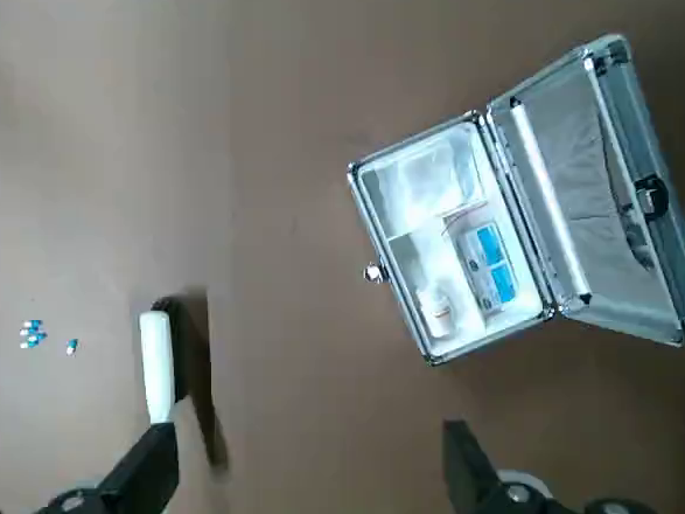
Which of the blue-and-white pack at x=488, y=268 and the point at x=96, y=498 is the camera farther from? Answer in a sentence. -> Seen from the camera, of the blue-and-white pack at x=488, y=268 and the point at x=96, y=498 the further one is the blue-and-white pack at x=488, y=268.
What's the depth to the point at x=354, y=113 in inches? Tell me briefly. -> The camera depth at the point at x=354, y=113 is 23.6 inches.
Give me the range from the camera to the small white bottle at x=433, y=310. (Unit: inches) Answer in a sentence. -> The small white bottle at x=433, y=310 lies at roughly 20.7 inches from the camera.
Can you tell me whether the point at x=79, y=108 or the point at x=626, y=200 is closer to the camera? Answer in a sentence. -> Of the point at x=79, y=108 and the point at x=626, y=200, the one in front from the camera's view is the point at x=626, y=200.
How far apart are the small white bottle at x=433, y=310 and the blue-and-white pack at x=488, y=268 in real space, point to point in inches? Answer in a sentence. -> The vector from the small white bottle at x=433, y=310 to the blue-and-white pack at x=488, y=268 has a length of 3.3 inches.
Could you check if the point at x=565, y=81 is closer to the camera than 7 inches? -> No
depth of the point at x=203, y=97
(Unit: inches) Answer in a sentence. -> The distance from the camera to the point at x=203, y=97 is 23.6 inches.
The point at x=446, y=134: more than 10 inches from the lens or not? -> Yes
